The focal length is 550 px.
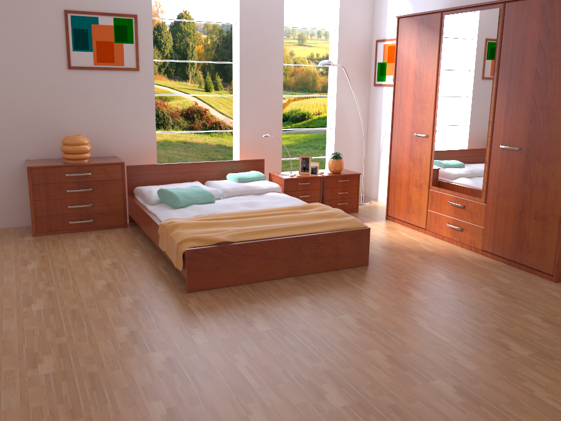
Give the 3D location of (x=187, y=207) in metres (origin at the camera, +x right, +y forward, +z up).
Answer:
(-0.77, 4.62, 0.02)

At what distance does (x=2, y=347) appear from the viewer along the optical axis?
286cm

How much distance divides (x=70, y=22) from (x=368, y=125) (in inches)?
135

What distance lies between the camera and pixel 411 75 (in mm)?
5118

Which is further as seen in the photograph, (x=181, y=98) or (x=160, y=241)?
(x=181, y=98)

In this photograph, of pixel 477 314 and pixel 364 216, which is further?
pixel 364 216

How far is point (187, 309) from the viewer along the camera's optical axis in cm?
336

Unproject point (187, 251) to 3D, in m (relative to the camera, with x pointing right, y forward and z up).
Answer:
(-0.60, 3.56, -0.26)

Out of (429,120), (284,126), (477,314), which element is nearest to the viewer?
(477,314)

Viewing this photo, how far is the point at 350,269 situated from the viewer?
413 centimetres

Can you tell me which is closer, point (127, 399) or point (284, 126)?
point (127, 399)

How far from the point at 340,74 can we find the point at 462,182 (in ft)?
7.48

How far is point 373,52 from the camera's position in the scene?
251 inches

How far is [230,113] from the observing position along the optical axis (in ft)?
26.1

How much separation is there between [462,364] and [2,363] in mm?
2261

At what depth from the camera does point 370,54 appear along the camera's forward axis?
6.41 metres

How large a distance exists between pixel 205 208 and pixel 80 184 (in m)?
1.21

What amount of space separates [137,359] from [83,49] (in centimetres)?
338

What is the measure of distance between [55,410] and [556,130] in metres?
3.49

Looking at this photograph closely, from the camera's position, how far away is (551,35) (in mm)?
3763

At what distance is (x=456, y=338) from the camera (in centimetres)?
304

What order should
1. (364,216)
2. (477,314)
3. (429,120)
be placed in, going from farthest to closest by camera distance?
(364,216) > (429,120) > (477,314)

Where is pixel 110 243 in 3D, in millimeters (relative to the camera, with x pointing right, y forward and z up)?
(-1435, 4679, -281)
